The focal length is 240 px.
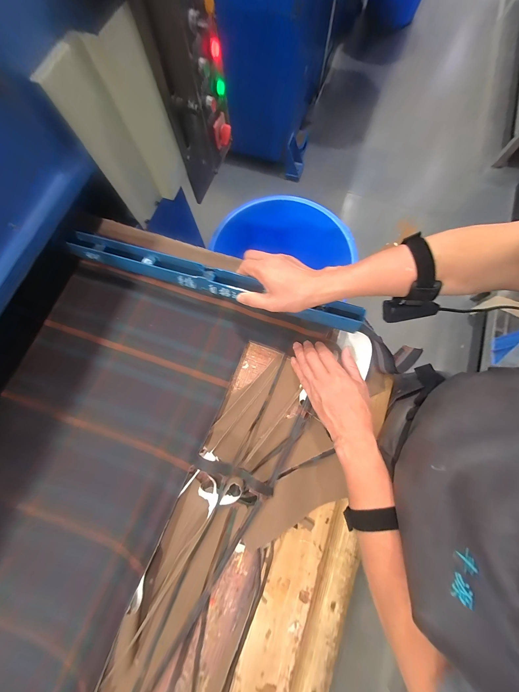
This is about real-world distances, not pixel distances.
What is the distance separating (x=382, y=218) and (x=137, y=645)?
81.98 inches

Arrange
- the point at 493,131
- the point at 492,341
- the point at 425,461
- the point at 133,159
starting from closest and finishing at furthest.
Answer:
the point at 425,461
the point at 133,159
the point at 492,341
the point at 493,131

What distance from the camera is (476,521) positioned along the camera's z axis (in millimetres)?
196

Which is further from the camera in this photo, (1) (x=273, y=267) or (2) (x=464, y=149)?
(2) (x=464, y=149)

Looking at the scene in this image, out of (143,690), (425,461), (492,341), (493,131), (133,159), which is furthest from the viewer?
(493,131)

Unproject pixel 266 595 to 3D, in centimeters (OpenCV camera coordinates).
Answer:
(1.1, 38.9, 38.1)

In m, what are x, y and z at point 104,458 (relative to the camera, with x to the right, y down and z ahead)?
(-0.248, 0.180, 0.390)

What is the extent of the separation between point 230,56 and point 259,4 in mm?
235

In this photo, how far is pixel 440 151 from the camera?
1587 mm

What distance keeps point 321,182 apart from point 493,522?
1.899 m

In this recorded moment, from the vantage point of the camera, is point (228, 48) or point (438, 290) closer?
point (438, 290)

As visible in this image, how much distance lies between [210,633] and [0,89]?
778 millimetres

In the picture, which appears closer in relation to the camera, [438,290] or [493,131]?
[438,290]

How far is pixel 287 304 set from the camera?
35.0 cm

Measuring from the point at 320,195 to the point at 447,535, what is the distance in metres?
1.902

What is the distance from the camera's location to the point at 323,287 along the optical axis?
329 millimetres

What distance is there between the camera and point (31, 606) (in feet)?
1.133

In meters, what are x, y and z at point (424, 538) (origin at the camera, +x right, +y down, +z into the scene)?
(0.162, 0.189, 0.239)

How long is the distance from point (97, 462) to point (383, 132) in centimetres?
215.2

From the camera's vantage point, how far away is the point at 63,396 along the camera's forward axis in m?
0.408

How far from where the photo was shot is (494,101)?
4.886 ft

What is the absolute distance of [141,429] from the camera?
1.307ft

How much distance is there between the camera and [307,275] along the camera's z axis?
0.340m
